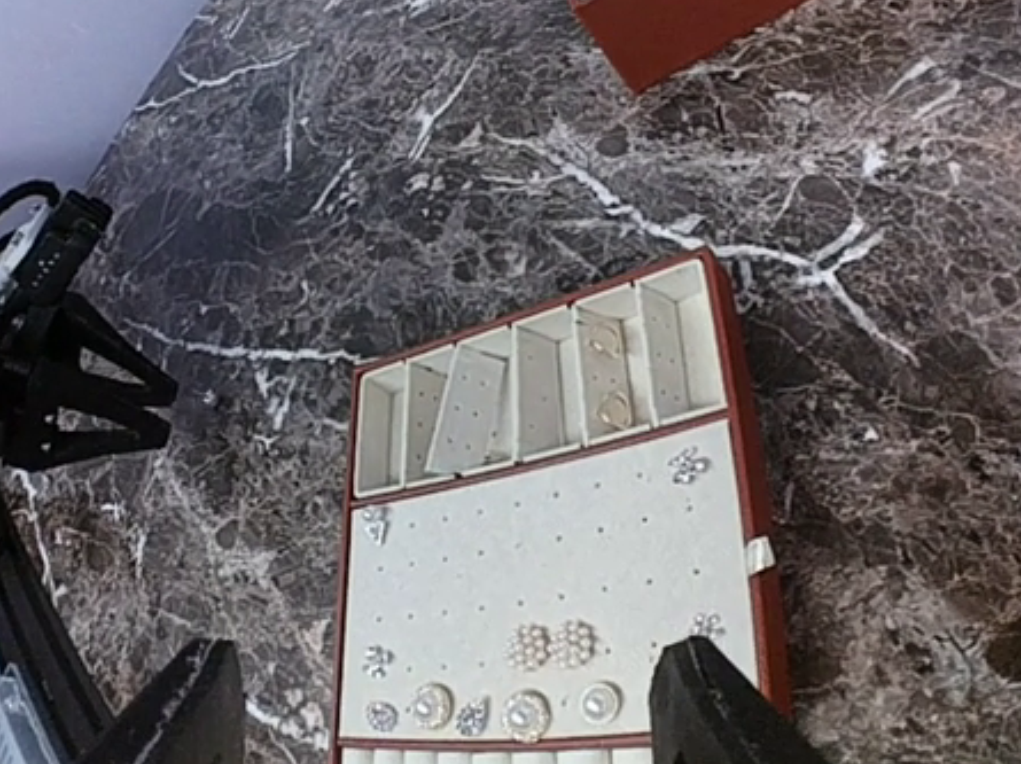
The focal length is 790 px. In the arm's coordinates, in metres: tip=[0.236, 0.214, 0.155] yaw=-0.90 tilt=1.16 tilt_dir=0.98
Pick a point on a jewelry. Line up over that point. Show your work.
Jewelry: pixel (528, 714)
Spot straight below the gripper: (743, 705)
Gap right in the image ≈ -0.058 m
Gap up in the image ≈ 0.004 m
Image right, in the arm's axes = (cos(yaw), sin(yaw)) = (cos(-0.90), sin(-0.90)) = (0.622, -0.783)
Image up, in the arm's axes = (-sin(yaw), cos(yaw)) = (0.783, 0.622)
Move = gap right × image right + gap up × image up = -0.058 × (0.622, -0.783) + 0.004 × (0.783, 0.622) = (-0.033, 0.048) m
New position = tip + move = (0.236, 0.214) + (-0.033, 0.048) = (0.203, 0.262) m
Distance to move = √((-0.033)² + 0.048²) = 0.058 m
Lined up already (within 0.02 m)? 0.058 ≥ 0.02, so no
